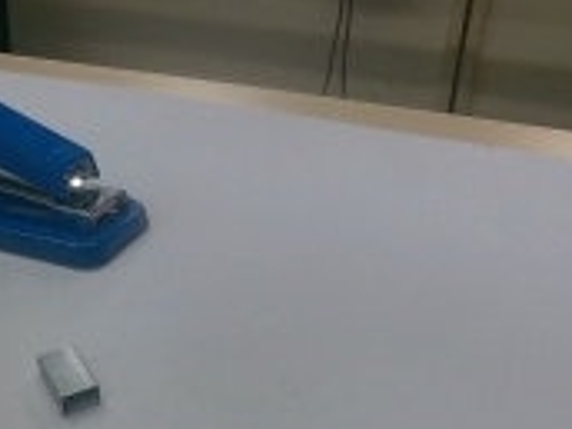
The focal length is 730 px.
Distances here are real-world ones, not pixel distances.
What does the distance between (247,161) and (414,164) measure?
0.086m

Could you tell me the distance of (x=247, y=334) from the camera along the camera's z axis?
25.5 cm

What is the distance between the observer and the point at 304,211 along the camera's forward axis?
1.121ft

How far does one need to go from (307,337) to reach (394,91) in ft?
4.434

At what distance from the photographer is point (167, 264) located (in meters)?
0.294

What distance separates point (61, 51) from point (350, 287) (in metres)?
1.598

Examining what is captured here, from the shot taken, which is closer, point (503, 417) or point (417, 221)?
point (503, 417)

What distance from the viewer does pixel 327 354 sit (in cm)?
24.7

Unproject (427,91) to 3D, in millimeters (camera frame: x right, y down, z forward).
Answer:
(279, -245, 1544)

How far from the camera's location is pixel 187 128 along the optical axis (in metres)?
0.429

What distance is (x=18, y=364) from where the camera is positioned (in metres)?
0.232

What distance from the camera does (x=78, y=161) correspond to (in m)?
0.296

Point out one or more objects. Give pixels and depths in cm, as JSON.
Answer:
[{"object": "block", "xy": [71, 380], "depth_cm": 21.8}]

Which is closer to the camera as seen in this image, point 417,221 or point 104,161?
point 417,221

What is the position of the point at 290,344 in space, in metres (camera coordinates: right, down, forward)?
(0.001, 0.045, 0.251)

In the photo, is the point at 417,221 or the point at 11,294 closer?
the point at 11,294

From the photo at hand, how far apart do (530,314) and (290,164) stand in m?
0.154

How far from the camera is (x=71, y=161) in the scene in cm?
29.4
